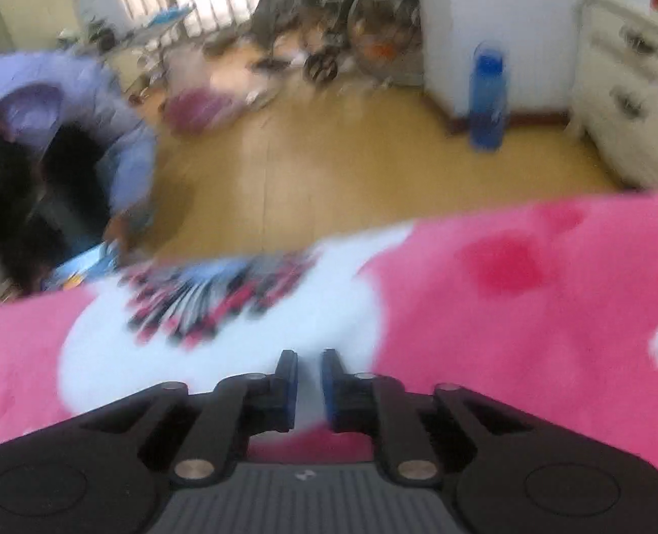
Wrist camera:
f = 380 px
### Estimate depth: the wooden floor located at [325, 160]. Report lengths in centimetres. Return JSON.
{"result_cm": 113.0}

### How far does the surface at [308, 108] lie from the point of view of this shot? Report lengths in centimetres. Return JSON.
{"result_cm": 137.9}

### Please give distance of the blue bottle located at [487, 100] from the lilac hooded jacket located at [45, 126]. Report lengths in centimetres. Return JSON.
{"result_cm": 111.0}

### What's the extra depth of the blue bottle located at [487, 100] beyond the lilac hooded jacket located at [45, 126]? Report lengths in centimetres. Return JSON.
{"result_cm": 39.6}

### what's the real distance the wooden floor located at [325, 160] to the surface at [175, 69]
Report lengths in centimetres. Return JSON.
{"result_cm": 89.7}

